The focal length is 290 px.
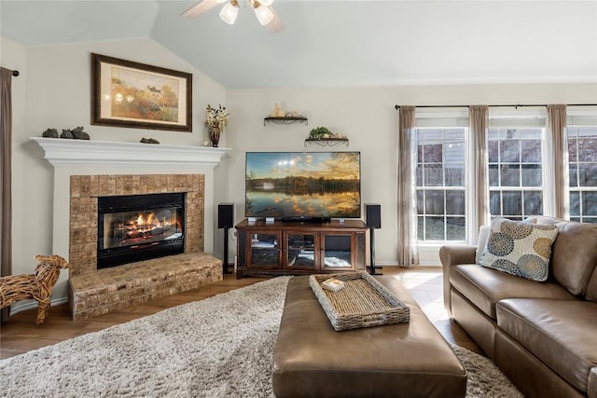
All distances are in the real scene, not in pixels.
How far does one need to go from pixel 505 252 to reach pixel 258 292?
2.30 metres

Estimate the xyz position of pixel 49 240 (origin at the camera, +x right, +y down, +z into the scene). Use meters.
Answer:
(-2.49, 0.41, 2.89)

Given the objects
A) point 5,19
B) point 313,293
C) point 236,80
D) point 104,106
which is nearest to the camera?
point 313,293

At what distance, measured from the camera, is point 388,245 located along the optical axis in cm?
417

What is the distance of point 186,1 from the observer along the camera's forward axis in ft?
9.64

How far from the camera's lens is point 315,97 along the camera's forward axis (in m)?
4.17

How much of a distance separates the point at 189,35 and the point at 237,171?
1.79m

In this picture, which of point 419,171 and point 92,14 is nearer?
point 92,14

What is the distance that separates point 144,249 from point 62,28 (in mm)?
2414

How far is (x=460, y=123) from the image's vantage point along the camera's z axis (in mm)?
4047

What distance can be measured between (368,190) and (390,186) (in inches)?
12.2

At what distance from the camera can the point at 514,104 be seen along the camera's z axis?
397 centimetres

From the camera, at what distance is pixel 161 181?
355cm

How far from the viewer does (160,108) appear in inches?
139

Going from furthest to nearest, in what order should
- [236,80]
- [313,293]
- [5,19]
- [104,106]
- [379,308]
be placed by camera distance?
[236,80], [104,106], [5,19], [313,293], [379,308]

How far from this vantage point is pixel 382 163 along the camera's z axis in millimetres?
4141

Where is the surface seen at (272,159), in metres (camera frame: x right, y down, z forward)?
(-0.34, -0.53, 3.87)

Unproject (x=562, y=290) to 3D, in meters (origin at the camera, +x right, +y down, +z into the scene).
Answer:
(1.76, 0.61, 1.93)

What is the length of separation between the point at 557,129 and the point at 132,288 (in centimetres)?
552

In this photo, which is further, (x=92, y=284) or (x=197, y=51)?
(x=197, y=51)

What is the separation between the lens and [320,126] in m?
4.19

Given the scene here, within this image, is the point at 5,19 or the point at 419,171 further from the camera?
the point at 419,171

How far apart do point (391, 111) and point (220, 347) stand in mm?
3622
